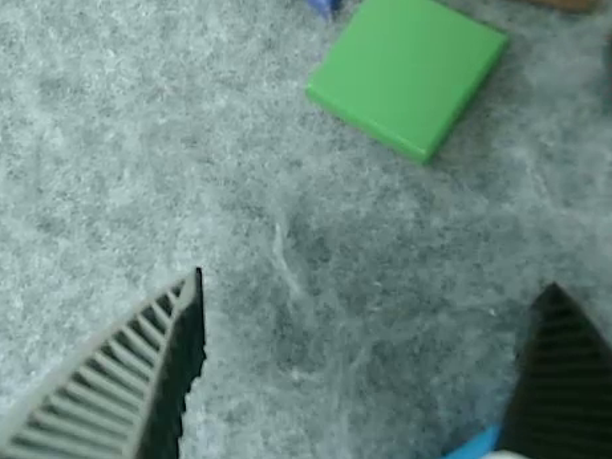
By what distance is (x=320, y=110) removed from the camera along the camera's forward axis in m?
0.157

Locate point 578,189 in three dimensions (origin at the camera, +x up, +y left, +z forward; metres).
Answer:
(0.009, -0.062, 0.143)

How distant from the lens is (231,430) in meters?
0.148

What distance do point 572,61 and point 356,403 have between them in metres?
0.096

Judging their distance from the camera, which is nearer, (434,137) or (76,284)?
(434,137)

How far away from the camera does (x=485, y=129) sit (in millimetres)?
149

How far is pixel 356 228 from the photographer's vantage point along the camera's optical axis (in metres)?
0.150

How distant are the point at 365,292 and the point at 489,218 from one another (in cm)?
3.4

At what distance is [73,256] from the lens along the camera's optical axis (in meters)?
0.163

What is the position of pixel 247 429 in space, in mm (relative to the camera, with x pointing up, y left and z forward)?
(-49, 14, 147)

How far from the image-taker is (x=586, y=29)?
0.486 ft

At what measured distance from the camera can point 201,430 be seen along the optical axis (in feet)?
0.489

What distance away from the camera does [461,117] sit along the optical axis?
0.149 meters

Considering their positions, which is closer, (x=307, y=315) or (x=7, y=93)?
(x=307, y=315)

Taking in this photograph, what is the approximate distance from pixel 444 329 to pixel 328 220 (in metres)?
0.038

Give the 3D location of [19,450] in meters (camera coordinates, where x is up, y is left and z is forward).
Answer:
(-0.030, 0.039, 0.079)

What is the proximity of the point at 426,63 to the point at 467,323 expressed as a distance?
6.2 centimetres

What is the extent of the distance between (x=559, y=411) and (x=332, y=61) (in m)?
0.096

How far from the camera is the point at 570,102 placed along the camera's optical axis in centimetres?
14.6

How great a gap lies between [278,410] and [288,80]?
8.5cm

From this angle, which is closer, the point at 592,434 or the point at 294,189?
the point at 592,434

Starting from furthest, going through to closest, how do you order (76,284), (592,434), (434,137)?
(76,284), (434,137), (592,434)

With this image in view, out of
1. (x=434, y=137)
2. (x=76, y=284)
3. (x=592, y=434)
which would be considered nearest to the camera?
(x=592, y=434)
